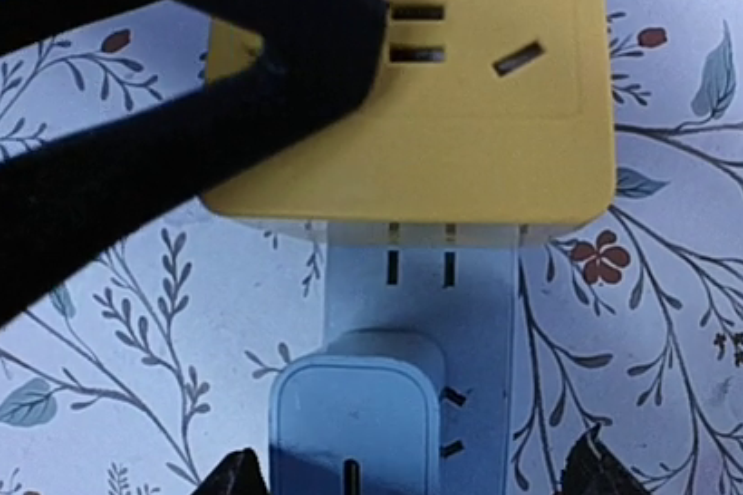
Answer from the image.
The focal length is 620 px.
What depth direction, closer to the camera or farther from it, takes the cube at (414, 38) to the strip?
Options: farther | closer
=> farther
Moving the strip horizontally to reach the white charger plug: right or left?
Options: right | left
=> left
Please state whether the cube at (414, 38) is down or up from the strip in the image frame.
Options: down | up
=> up
